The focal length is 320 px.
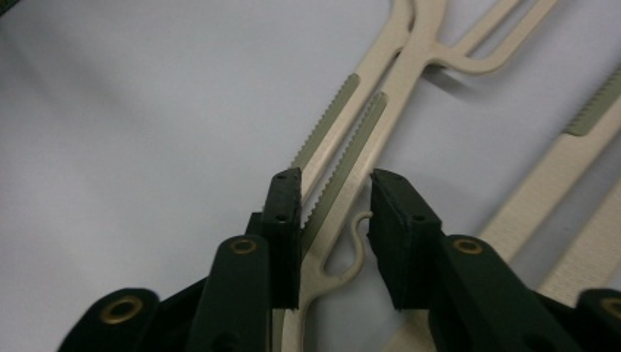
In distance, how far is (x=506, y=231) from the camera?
85mm

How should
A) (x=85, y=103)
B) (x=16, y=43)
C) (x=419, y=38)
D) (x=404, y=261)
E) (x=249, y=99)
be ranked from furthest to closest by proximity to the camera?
(x=16, y=43)
(x=85, y=103)
(x=249, y=99)
(x=419, y=38)
(x=404, y=261)

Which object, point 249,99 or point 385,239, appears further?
point 249,99

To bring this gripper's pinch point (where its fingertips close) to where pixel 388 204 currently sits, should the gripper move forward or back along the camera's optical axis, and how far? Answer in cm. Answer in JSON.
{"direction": "back", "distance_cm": 3.4}

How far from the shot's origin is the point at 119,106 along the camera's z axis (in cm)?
15.6

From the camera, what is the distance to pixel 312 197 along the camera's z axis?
0.328ft

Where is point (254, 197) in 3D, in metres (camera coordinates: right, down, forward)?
(-0.022, 0.008, 0.125)

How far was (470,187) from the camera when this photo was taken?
0.110 meters

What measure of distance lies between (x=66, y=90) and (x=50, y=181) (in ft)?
0.167

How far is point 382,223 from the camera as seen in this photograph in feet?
0.268

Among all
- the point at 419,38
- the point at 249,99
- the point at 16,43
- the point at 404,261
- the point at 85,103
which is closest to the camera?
the point at 404,261

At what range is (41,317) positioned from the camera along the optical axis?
12.8cm

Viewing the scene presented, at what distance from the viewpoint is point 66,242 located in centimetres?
13.7

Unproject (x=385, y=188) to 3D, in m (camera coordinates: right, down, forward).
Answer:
(0.020, 0.003, 0.083)

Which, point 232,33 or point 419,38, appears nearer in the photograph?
point 419,38

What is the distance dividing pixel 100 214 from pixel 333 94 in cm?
11.3

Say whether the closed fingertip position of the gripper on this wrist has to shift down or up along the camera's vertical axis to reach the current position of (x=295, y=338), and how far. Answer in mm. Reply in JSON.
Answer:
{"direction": "down", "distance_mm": 38}

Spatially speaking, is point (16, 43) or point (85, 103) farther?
point (16, 43)

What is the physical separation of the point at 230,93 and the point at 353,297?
0.329 ft

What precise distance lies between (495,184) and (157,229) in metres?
0.129

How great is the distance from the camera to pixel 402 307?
73 millimetres

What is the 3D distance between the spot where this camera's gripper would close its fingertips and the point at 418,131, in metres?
0.040

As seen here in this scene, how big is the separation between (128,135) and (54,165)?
4.0 cm

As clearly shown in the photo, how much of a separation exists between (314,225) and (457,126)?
67 mm

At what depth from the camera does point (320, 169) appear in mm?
100

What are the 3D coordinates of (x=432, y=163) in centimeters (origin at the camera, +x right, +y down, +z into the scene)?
(4.5, -0.4, 11.5)

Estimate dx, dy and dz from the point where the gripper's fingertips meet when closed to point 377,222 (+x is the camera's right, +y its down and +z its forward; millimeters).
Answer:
(9, 6, -26)
